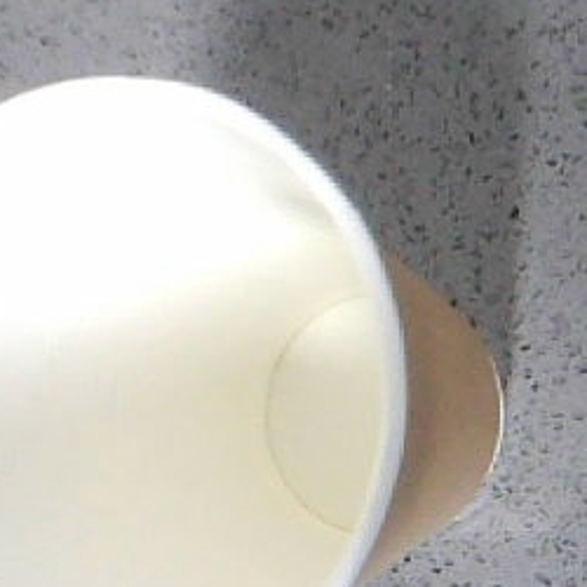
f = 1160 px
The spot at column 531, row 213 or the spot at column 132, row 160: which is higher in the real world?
the spot at column 132, row 160
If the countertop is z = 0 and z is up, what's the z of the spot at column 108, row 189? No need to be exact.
109 millimetres
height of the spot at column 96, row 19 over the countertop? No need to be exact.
0 millimetres
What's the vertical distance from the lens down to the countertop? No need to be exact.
268 millimetres
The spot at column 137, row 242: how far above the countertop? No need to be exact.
95 millimetres
